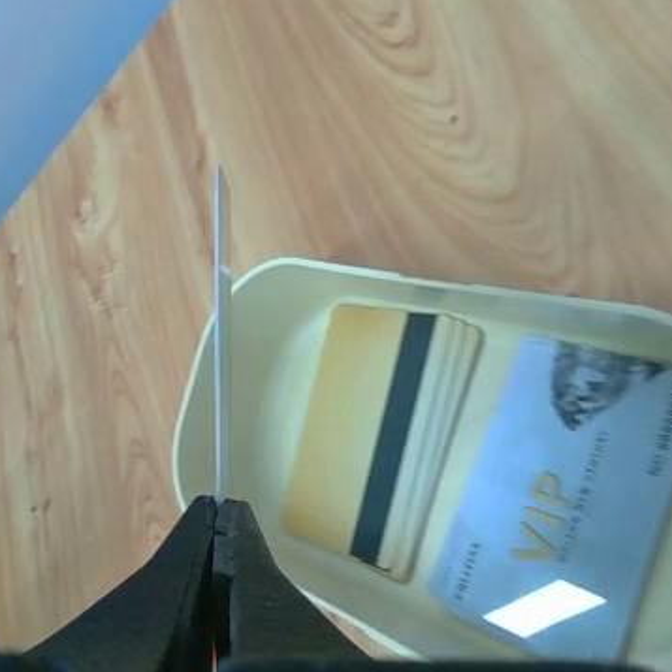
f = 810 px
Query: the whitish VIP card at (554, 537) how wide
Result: 2.2 inches
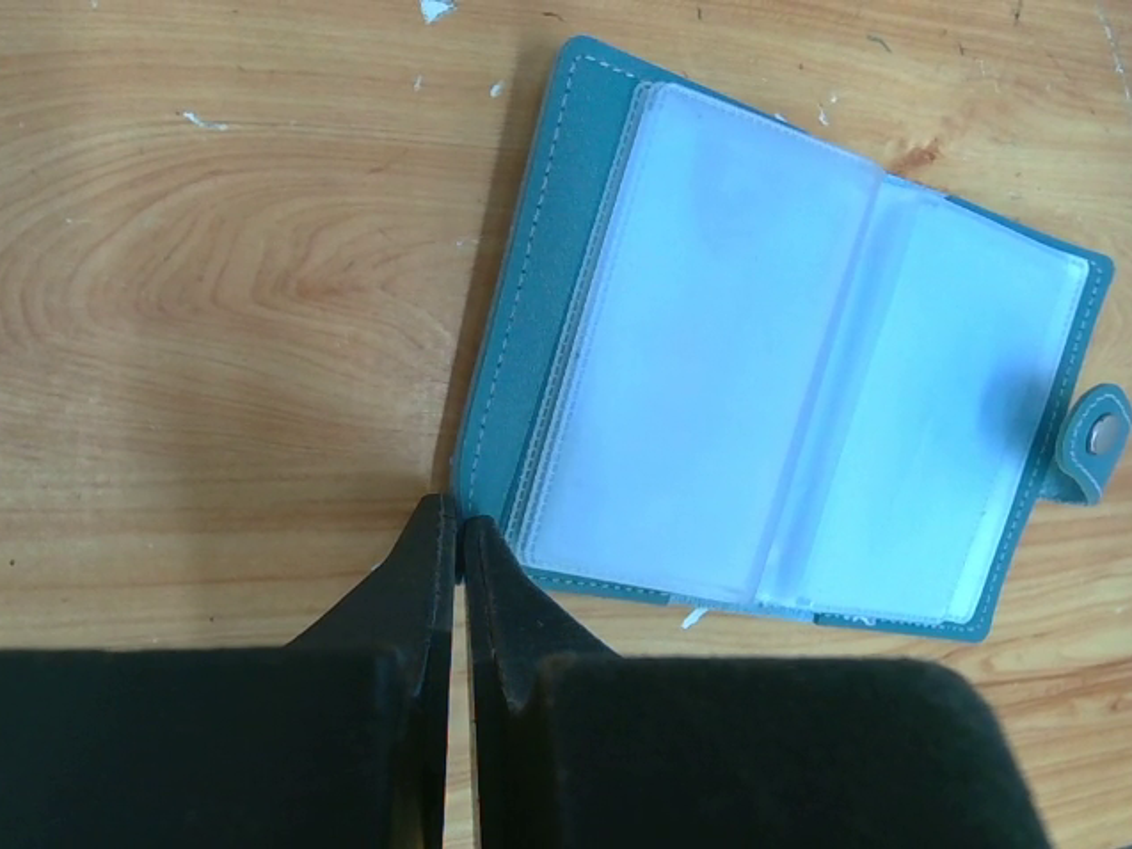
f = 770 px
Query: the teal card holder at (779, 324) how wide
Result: 4.0 inches
